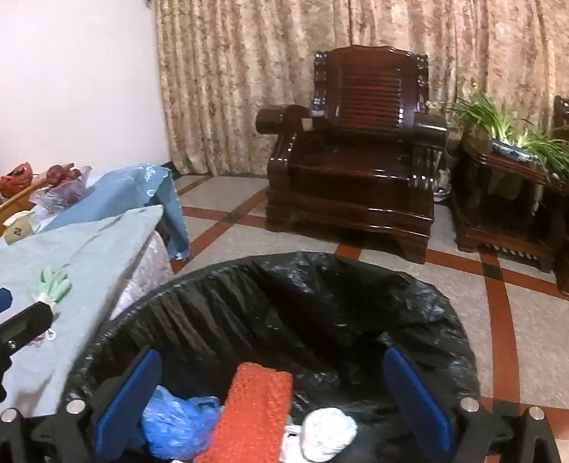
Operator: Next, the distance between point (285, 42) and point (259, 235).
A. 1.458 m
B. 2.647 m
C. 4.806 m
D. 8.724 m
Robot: A
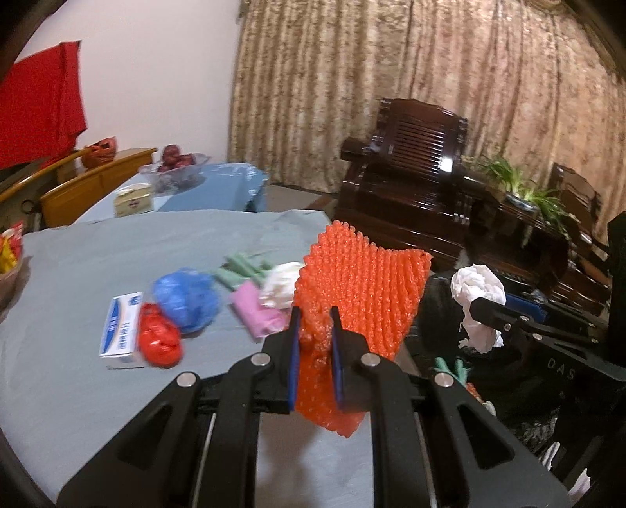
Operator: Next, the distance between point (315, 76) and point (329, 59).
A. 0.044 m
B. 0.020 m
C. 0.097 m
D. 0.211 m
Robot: D
